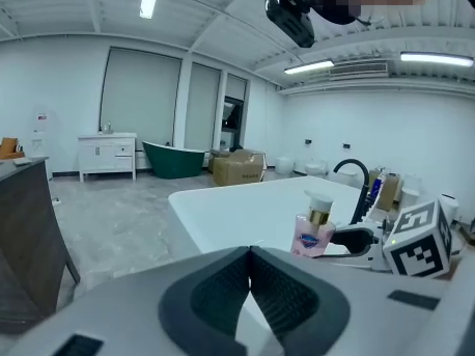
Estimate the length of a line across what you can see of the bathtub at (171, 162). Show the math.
Actual span ≈ 110.8 cm
Edge pixels: (146, 158), (201, 167)
Span in the image = √((201 - 146)² + (167 - 158)²) = 56 px
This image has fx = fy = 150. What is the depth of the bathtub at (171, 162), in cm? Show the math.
Depth = focal length × actual span / span in the image = 150 × 110.8 / 56 = 296.8 cm
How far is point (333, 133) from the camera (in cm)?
374.0
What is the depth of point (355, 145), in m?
3.34
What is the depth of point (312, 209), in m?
0.25
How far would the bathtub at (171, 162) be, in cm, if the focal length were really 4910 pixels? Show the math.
Depth = focal length × actual span / span in the image = 4910 × 110.8 / 56 = 9714.8 cm
